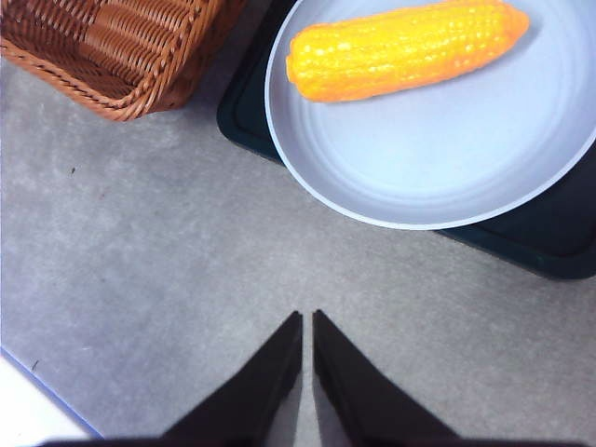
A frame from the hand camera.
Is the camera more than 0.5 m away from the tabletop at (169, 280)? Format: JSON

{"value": false}

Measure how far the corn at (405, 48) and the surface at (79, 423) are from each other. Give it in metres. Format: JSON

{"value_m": 0.334}

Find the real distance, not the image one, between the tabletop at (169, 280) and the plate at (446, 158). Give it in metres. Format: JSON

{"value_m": 0.207}

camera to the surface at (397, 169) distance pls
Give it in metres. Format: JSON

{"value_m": 0.262}

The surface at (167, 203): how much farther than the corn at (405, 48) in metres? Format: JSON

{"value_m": 0.084}

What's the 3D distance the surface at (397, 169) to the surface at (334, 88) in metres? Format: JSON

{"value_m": 0.062}

